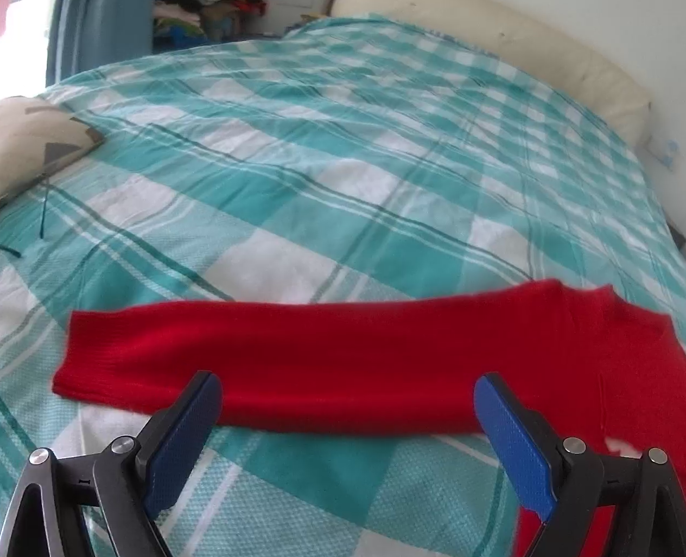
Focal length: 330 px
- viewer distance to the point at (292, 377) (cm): 19.4
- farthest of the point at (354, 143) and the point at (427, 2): point at (427, 2)
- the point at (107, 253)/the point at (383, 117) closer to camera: point at (107, 253)
